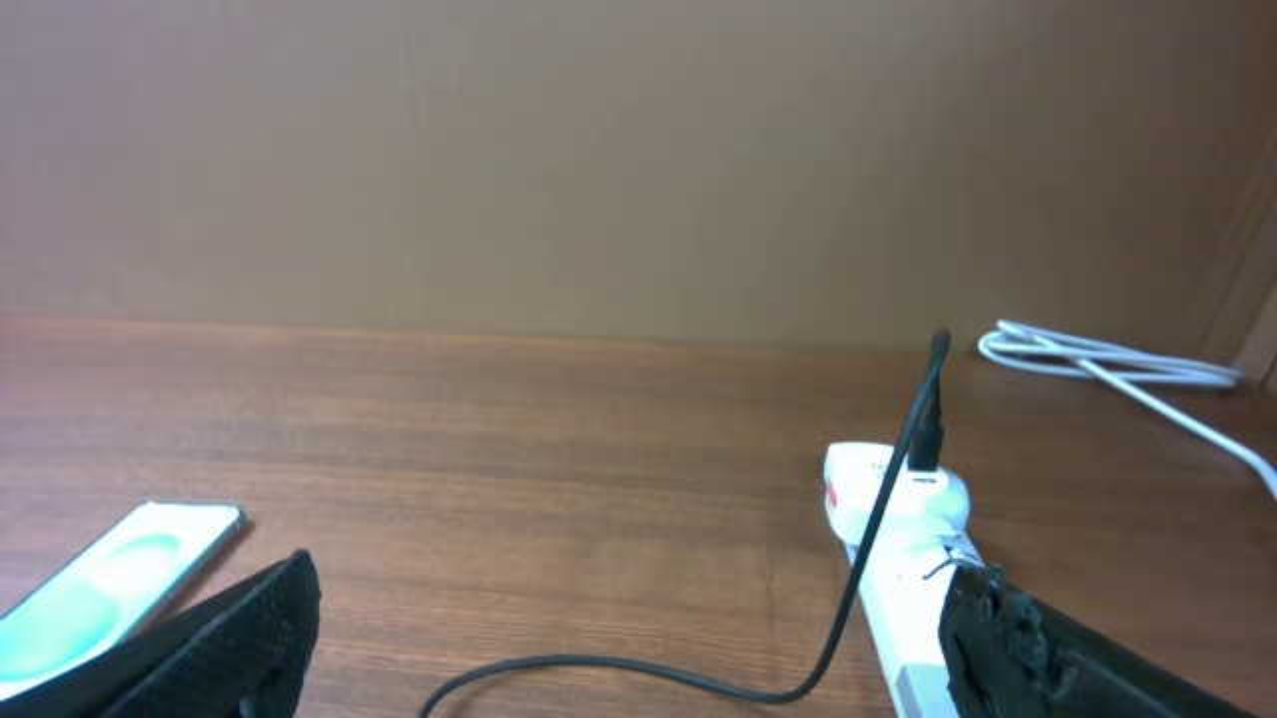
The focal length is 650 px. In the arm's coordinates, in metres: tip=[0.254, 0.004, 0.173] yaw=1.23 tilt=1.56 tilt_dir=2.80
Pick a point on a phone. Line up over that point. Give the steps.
Phone: at (116, 585)
Spot straight below the gripper: below the picture
Gap right in the picture ≈ -0.269 m
Gap up in the picture ≈ 0.182 m
Picture right, in the arm's axes = (cos(yaw), sin(yaw)) = (cos(1.23), sin(1.23)) = (0.334, 0.942)
Picture up, in the arm's axes = (-sin(yaw), cos(yaw)) = (-0.942, 0.334)
Move = gap right · picture right + gap up · picture up = -0.269 · (0.334, 0.942) + 0.182 · (-0.942, 0.334) = (-0.261, -0.193) m
Target = tip + move = (0.254, 0.004) + (-0.261, -0.193) = (-0.007, -0.189) m
Distance to move = √((-0.261)² + (-0.193)²) = 0.325 m
Lined up before moving (within 0.02 m)? 0.325 ≥ 0.02, so no
